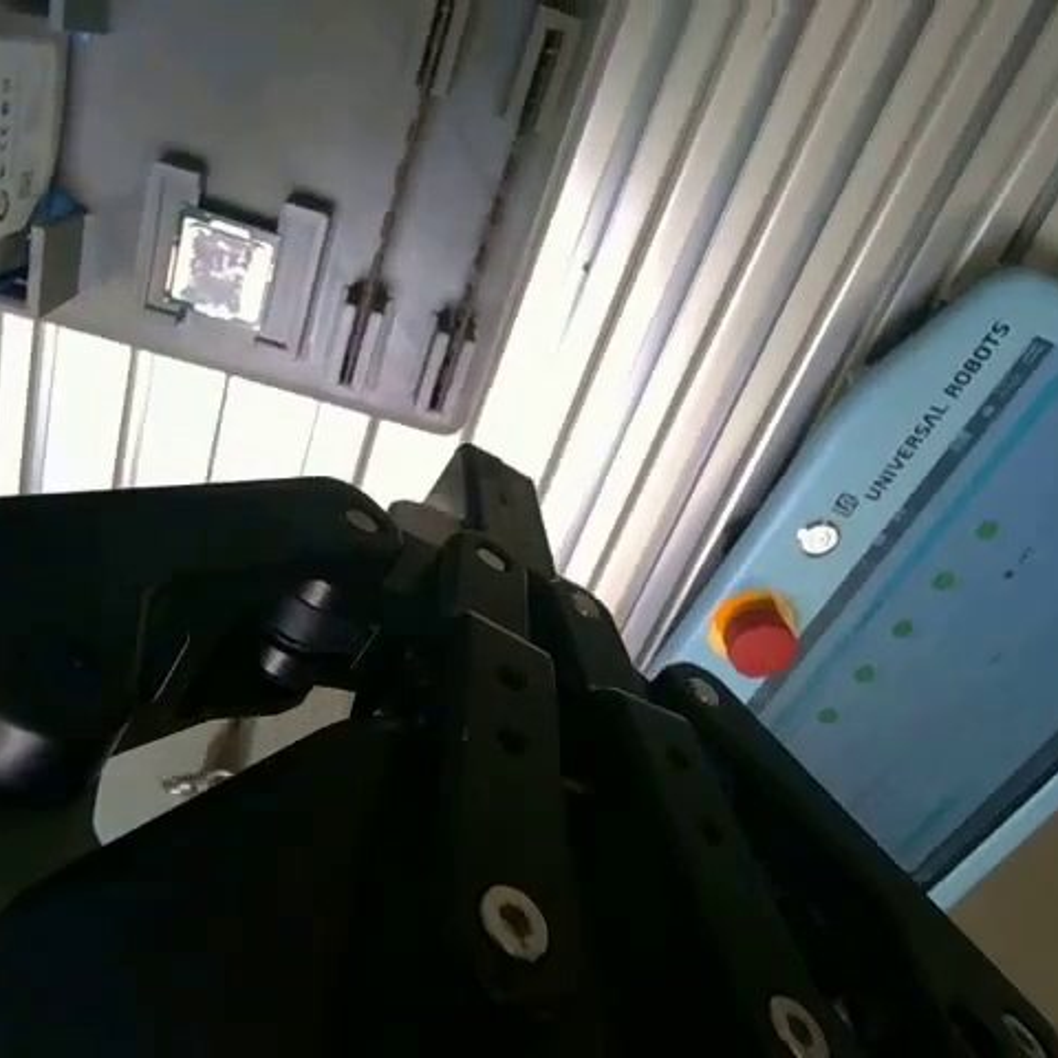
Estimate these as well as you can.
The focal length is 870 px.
### Does the small square silver processor surpass 9cm in width? (yes/no)
no

### Would you say the red button is wider than 7cm? (yes/no)
no

### How far away does the small square silver processor sit from the point where this was shot?
about 32.1cm

### How much distance separates the camera from the red button?
about 36.1cm

